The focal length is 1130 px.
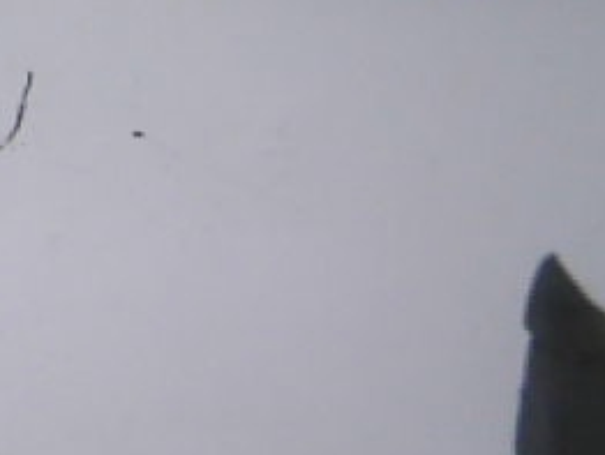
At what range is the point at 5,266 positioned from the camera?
1.013ft

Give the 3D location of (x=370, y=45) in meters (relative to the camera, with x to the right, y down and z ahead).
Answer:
(0.021, -0.055, 0.342)

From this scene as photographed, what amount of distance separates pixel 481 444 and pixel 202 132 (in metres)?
0.112

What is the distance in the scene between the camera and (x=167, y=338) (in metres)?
0.311

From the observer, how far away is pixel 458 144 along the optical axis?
33.9 cm

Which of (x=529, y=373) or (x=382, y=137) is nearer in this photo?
(x=529, y=373)

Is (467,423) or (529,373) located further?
(467,423)

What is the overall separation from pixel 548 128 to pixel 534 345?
0.771 feet

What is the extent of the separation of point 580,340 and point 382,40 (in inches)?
9.66

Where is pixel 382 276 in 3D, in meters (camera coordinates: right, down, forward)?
(0.022, 0.013, 0.325)

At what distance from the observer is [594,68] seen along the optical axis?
1.153 feet

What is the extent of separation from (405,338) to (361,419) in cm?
2.5

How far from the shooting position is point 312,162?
13.00 inches

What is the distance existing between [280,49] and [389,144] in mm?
42

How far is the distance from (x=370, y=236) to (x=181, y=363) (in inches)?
2.52

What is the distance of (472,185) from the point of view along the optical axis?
0.336 metres

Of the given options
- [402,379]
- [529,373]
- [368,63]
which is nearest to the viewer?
[529,373]

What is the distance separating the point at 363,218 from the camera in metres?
0.329

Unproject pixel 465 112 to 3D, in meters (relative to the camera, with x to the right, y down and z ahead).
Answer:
(0.048, -0.034, 0.341)

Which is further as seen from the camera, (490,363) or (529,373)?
(490,363)

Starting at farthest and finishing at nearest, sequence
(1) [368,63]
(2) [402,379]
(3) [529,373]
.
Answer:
(1) [368,63] > (2) [402,379] > (3) [529,373]

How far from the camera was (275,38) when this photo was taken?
33.8cm

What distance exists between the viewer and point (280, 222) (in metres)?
0.324
